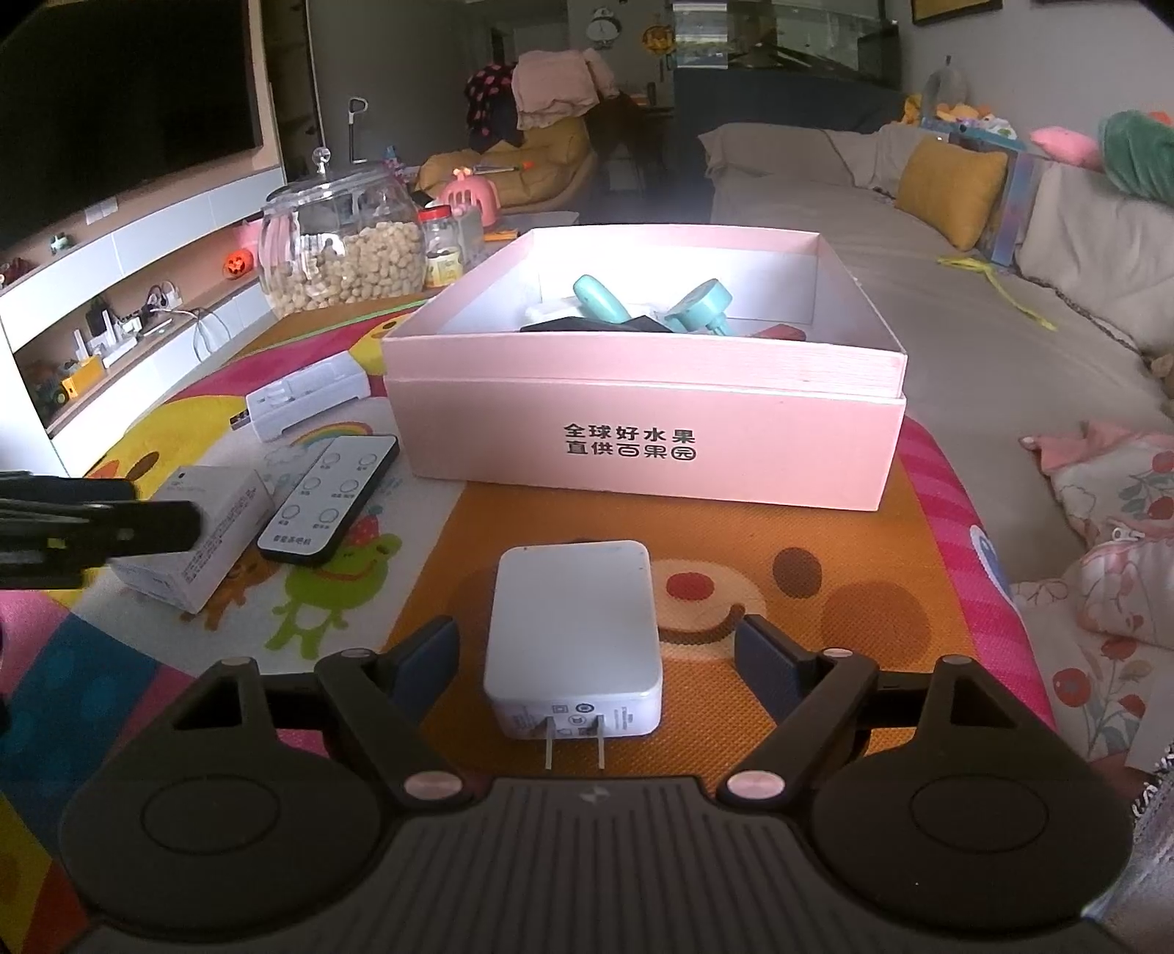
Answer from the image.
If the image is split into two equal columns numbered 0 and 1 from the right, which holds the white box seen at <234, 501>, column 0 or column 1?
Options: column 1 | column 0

column 1

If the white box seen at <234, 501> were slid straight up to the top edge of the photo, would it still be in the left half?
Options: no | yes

yes

